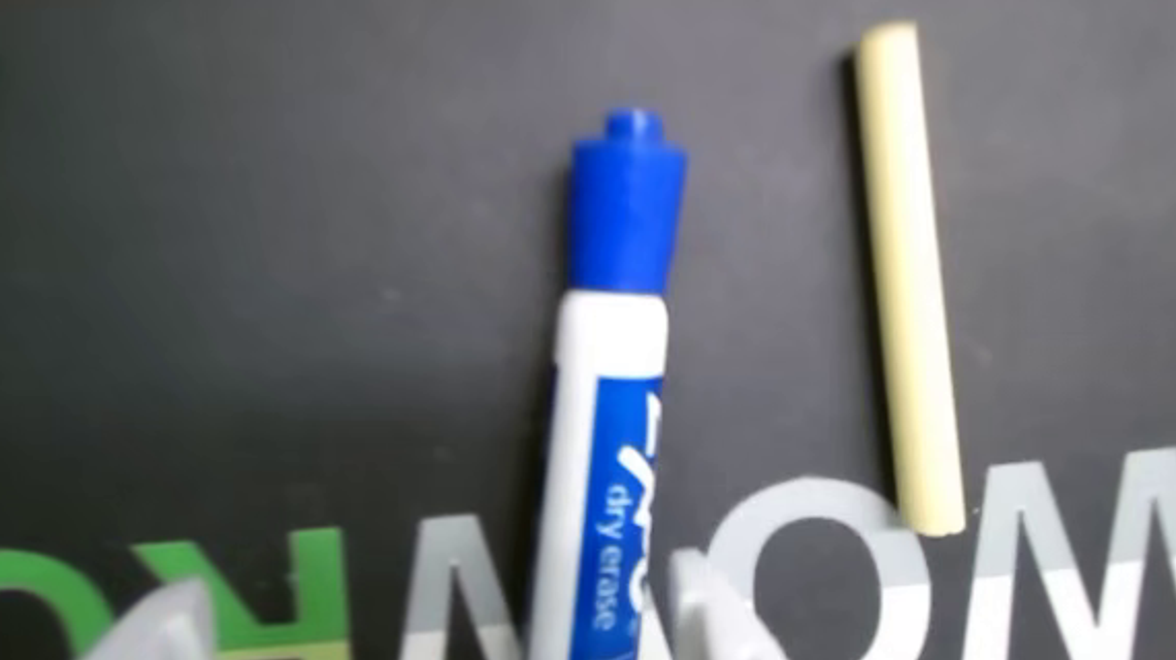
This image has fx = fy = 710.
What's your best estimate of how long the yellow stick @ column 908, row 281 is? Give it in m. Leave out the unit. 0.079
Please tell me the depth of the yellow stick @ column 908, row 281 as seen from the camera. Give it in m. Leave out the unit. 0.112
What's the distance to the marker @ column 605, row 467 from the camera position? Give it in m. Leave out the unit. 0.102
